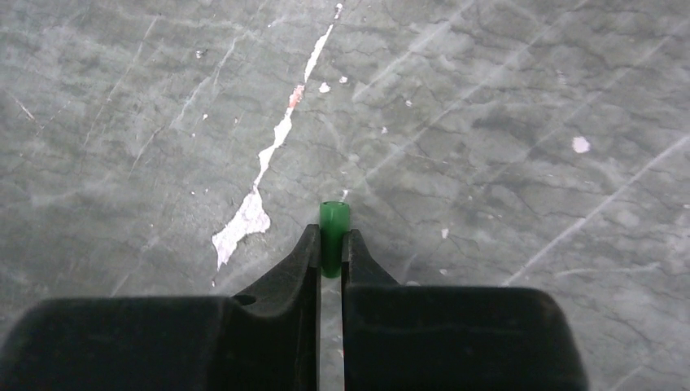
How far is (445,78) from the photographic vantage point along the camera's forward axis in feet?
0.48

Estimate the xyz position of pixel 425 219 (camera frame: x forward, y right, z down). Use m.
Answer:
(0.156, 0.033, 0.011)

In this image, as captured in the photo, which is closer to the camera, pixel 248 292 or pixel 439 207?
pixel 248 292

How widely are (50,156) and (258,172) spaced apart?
3.64 inches

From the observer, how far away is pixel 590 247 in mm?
156

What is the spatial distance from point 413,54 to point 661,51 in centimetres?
10.2

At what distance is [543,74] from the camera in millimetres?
146

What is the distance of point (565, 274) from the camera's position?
0.519 feet

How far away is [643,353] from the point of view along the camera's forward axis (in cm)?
16.3

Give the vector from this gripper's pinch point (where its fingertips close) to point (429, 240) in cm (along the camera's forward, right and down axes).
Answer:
(0.8, 4.0, 0.2)

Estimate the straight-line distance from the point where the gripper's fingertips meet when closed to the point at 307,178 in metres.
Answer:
0.03

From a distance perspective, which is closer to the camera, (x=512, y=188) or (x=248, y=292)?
(x=248, y=292)

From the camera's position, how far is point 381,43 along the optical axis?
0.475 feet

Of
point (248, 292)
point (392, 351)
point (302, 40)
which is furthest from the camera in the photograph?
point (302, 40)

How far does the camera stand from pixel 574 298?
0.16 metres

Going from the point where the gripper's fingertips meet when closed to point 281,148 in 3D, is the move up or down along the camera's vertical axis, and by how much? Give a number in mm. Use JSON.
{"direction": "up", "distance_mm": 38}

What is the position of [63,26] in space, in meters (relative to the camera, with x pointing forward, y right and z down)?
(0.146, -0.120, -0.070)

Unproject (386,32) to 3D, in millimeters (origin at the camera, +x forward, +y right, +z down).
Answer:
(144, 15, -66)

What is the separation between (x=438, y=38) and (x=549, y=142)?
0.211 feet

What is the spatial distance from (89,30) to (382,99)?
126mm

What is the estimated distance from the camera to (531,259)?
15.7 cm

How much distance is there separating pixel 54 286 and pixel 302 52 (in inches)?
6.19

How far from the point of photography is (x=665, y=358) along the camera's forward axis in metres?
0.16

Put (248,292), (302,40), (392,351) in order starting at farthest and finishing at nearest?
(302,40) > (248,292) > (392,351)

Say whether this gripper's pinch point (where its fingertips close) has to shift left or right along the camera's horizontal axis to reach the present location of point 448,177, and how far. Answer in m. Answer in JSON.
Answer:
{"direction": "right", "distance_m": 0.048}

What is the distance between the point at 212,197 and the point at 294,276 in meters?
0.08
